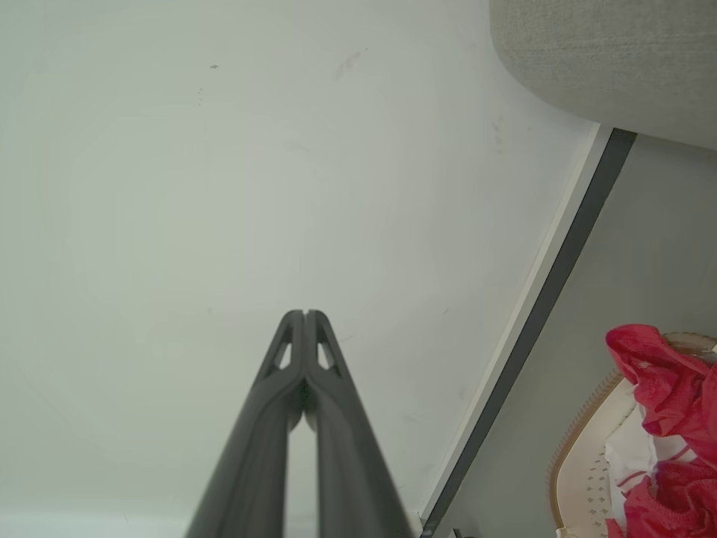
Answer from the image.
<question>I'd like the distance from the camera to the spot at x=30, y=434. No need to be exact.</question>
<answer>roughly 63 centimeters</answer>
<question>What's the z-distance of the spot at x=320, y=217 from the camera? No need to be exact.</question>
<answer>roughly 56 centimeters</answer>
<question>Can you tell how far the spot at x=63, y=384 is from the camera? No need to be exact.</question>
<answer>roughly 60 centimeters</answer>
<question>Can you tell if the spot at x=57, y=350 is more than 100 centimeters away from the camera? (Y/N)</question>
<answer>N</answer>
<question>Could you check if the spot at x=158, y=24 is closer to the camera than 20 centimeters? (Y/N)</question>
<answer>N</answer>
